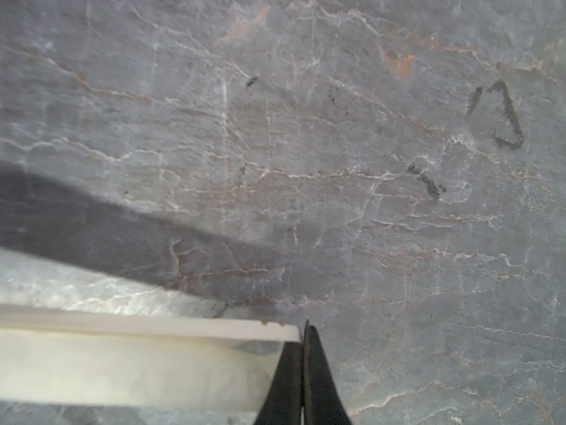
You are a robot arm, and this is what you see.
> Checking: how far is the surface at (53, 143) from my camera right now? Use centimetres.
9.3 centimetres
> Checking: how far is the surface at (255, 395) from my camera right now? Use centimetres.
9.0 centimetres
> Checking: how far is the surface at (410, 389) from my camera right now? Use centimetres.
13.6 centimetres
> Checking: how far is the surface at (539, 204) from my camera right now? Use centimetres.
14.5 centimetres
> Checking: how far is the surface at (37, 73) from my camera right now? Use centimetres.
9.0 centimetres
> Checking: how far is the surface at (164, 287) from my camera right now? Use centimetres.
10.5 centimetres
